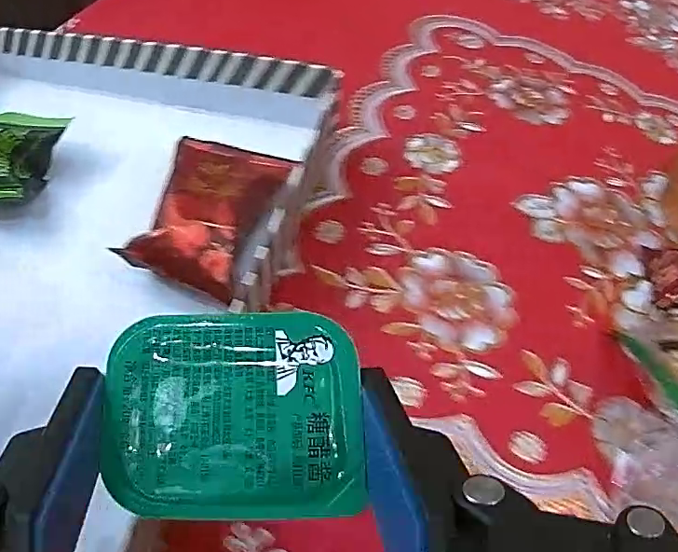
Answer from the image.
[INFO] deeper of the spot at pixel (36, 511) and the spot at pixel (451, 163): The spot at pixel (451, 163)
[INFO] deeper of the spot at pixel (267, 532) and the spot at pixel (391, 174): The spot at pixel (391, 174)
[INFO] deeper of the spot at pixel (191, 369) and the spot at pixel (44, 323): The spot at pixel (44, 323)
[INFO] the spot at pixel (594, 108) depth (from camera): 30.4 centimetres
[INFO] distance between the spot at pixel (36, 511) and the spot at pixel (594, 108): 33.1 centimetres
